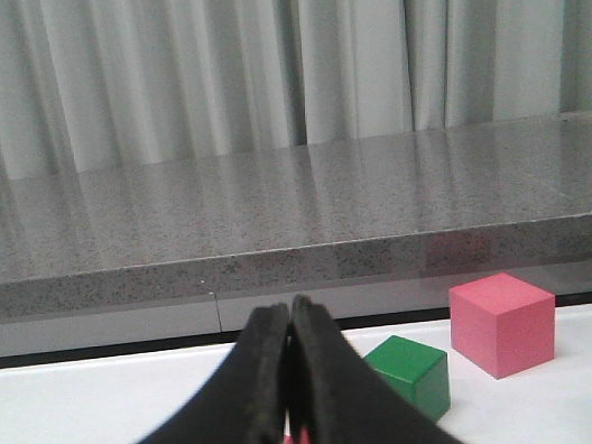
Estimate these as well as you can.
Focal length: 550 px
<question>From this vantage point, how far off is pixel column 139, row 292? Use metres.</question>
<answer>about 0.55m</answer>
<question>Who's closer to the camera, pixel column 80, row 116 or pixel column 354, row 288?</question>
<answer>pixel column 354, row 288</answer>
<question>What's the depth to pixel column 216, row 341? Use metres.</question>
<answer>about 0.58m</answer>
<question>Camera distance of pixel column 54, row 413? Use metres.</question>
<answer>about 0.49m</answer>
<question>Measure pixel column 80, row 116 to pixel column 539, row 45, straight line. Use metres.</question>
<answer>about 0.94m</answer>
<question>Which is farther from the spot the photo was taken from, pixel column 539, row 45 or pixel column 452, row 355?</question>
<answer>pixel column 539, row 45</answer>
